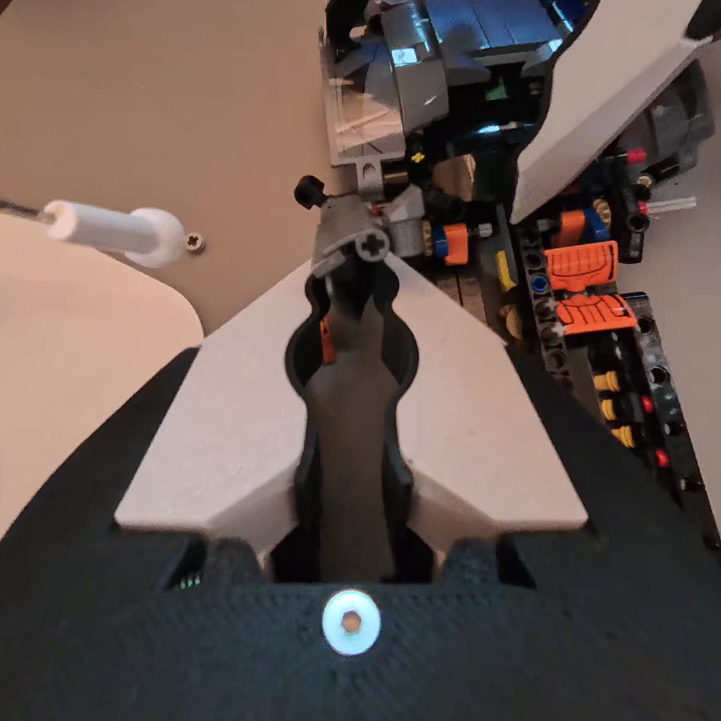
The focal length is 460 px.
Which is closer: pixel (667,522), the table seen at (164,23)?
pixel (667,522)
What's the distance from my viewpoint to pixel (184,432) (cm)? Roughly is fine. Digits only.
8
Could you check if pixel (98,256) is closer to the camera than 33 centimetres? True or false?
True.
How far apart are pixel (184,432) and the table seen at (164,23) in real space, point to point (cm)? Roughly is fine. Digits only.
22
